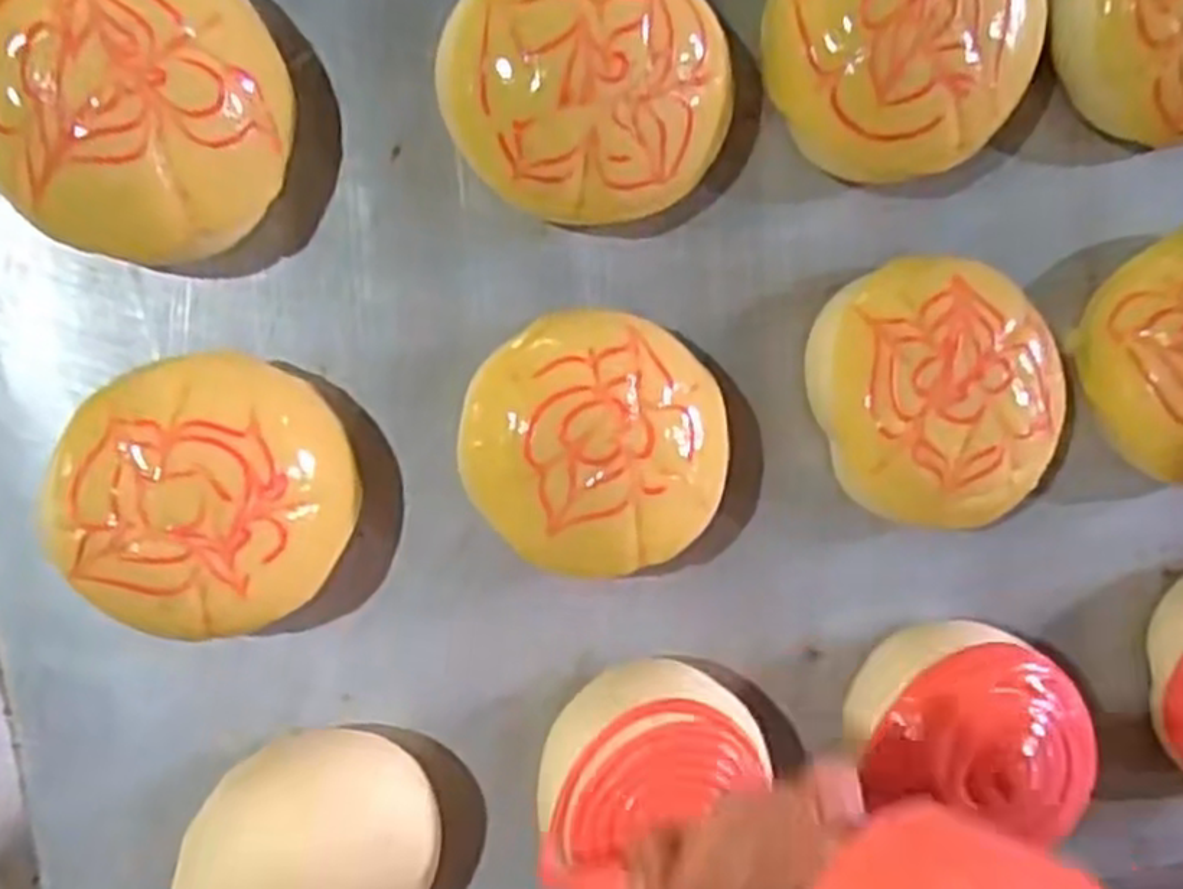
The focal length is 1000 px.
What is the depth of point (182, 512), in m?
0.319
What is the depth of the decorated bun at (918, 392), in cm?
37.5
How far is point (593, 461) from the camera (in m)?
0.341
